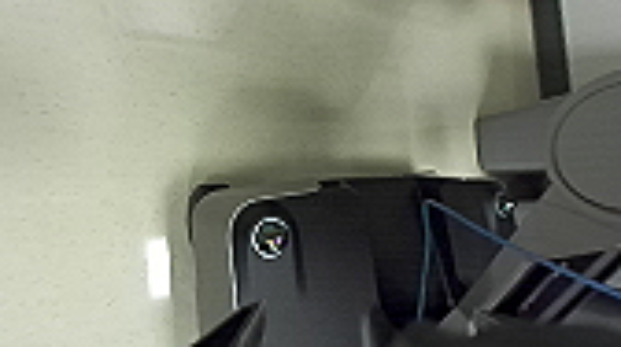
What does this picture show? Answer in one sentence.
It shows dark grey and black equipment with a thin blue cable, seen against a pale, speckled surface.

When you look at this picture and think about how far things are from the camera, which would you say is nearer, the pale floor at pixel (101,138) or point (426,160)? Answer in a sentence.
The pale floor at pixel (101,138) is the nearer one.

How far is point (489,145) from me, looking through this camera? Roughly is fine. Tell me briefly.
Around 110 cm.

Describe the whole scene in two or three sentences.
A pale, faintly speckled surface fills the left and upper parts of the view, with a small bright white patch on it. Dark grey and black equipment takes up the lower and right parts, including a black part with a bright ring on it. A thin blue cable bends across the equipment toward the right edge.

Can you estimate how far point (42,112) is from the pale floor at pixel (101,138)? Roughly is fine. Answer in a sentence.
It's about 10 cm.

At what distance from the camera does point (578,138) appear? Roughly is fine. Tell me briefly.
Close to 34 cm.

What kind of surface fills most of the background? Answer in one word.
Floor

